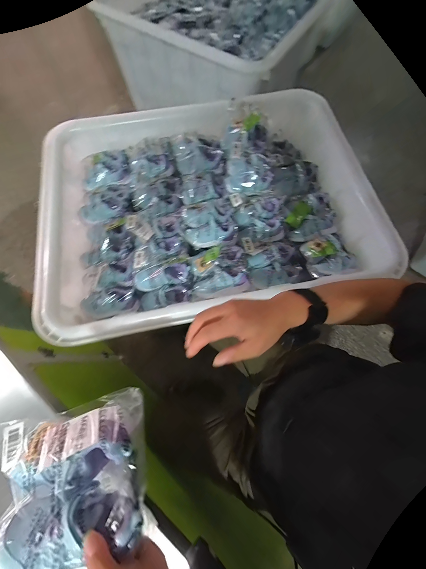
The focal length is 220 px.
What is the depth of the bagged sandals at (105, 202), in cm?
74.2
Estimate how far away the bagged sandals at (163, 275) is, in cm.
63.4
